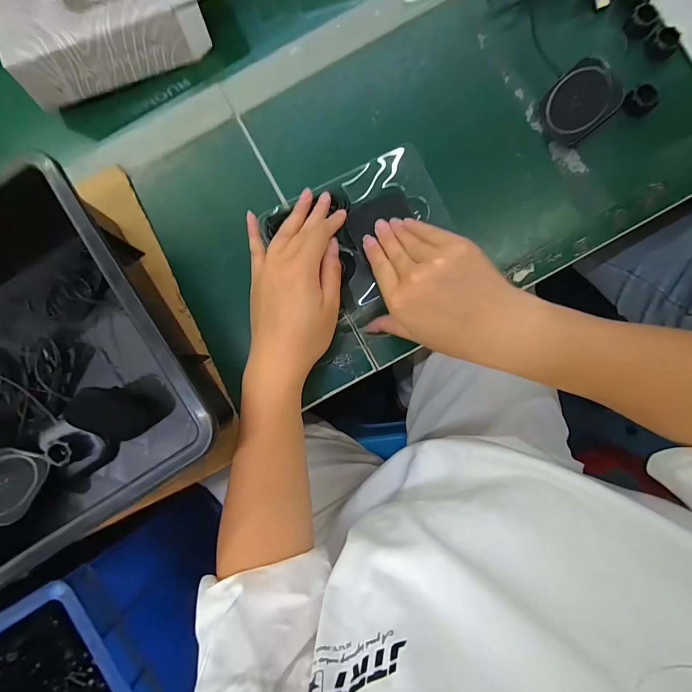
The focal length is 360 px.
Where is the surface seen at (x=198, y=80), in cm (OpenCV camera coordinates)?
(-17.0, -30.6, 41.7)

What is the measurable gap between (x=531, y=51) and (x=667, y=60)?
5.47 inches

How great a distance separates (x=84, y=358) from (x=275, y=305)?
233 mm

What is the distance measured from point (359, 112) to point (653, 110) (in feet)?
0.96

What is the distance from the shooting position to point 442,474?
37.4cm

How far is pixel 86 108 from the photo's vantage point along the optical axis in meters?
0.40

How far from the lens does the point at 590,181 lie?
1.179ft

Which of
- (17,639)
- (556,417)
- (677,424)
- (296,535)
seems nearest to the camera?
(677,424)

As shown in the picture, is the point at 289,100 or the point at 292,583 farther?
the point at 289,100

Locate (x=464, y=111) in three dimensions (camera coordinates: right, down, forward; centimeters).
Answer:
(12.1, -24.1, 37.2)

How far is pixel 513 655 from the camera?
194 mm

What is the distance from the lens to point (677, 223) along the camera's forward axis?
1.706 ft

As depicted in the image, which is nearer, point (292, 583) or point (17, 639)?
point (292, 583)

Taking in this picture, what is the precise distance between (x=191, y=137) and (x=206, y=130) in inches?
0.71

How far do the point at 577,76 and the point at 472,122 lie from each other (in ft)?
0.31

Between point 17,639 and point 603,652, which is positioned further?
point 17,639

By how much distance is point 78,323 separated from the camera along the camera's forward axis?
36.6cm

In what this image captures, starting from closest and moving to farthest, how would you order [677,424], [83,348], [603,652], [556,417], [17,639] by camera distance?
[603,652] → [677,424] → [83,348] → [556,417] → [17,639]

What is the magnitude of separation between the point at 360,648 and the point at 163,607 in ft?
1.32

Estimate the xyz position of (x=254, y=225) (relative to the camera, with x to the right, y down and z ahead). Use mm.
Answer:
(-82, -108, 326)

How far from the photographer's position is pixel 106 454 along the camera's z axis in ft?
1.16

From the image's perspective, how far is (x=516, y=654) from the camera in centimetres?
19.4

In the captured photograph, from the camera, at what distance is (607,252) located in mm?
569
